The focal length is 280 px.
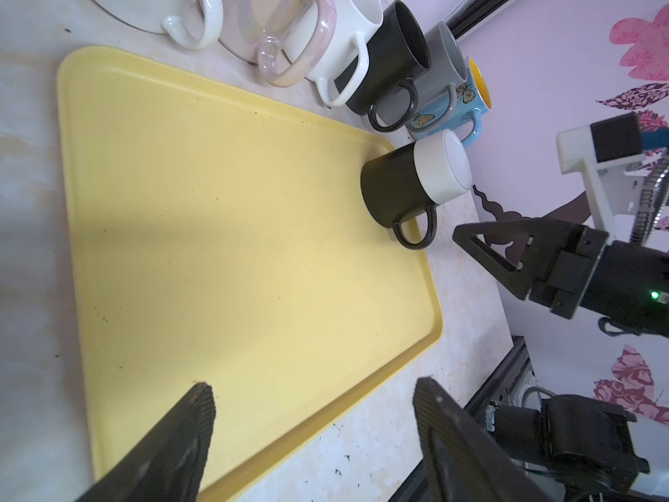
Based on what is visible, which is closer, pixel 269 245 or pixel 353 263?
pixel 269 245

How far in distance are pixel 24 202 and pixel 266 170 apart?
0.159 meters

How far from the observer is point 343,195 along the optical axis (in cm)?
32.2

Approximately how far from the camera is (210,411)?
9.4 cm

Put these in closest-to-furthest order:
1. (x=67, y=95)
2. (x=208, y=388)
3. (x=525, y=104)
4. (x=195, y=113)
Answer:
(x=208, y=388), (x=67, y=95), (x=195, y=113), (x=525, y=104)

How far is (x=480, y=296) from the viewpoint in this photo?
1.871 feet

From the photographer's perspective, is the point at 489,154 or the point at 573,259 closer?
the point at 573,259

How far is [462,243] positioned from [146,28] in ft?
1.048

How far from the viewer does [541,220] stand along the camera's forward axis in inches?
9.48

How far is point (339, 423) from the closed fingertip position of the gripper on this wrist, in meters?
0.185

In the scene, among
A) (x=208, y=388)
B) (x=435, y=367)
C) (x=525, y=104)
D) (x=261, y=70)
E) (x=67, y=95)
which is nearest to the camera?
(x=208, y=388)

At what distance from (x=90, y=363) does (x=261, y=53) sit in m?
0.252

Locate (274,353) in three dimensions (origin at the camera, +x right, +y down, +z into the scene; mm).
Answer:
(-47, 74, 218)

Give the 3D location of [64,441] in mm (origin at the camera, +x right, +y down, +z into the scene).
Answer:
(-131, 86, 129)

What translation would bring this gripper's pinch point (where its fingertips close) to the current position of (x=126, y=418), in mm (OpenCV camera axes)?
(-103, 37, 50)

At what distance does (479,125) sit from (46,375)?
1.744ft

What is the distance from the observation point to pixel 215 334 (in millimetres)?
188

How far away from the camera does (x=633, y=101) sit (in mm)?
559

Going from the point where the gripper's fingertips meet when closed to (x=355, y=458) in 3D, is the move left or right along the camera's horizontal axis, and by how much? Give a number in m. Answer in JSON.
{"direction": "right", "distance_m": 0.026}

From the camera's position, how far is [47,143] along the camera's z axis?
14.2 cm

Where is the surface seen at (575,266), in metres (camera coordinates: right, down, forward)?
(0.175, 0.010, 0.220)

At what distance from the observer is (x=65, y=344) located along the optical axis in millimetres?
134

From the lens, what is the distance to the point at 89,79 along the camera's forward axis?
15.9 centimetres

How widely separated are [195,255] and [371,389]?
0.196 meters

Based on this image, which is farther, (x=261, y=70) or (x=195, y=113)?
(x=261, y=70)

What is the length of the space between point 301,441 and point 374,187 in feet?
0.824

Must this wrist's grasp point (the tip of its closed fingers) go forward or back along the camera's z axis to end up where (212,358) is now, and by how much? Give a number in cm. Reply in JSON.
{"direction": "forward", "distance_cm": 8.8}
